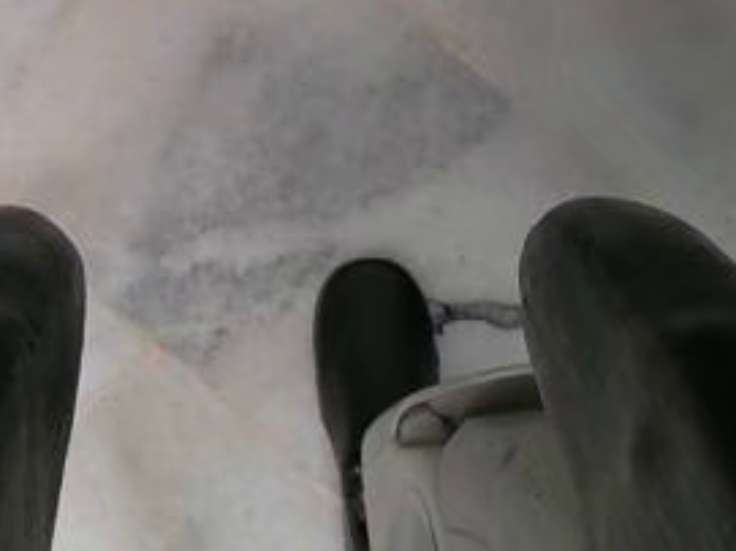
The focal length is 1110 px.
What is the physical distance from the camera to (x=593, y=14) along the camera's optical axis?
659 millimetres

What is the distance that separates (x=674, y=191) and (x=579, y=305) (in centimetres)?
59.7

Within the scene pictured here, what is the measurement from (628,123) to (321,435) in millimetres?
257

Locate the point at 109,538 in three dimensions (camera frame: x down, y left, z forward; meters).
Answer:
(0.159, 0.156, 0.660)

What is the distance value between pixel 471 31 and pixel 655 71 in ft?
0.361

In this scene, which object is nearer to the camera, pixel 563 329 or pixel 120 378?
pixel 563 329

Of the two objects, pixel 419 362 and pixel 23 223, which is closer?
pixel 23 223

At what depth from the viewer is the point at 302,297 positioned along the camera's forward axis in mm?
656

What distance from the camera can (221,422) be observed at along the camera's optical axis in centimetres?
65.8

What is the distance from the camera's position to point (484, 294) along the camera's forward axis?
662mm

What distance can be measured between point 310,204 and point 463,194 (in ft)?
0.293

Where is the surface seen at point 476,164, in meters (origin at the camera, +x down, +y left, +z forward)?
(-0.066, -0.062, 0.658)

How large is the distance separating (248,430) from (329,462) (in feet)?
0.170

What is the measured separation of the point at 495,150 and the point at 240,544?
278 mm

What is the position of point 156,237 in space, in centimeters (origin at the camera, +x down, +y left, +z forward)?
(-2.3, 12.8, 65.0)

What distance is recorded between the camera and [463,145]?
0.657 meters

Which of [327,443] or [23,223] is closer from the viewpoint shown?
[23,223]

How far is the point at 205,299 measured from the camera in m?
0.654

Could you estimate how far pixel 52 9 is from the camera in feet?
2.096

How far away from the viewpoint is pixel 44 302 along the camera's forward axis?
3.15 inches

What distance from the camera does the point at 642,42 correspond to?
0.662 m
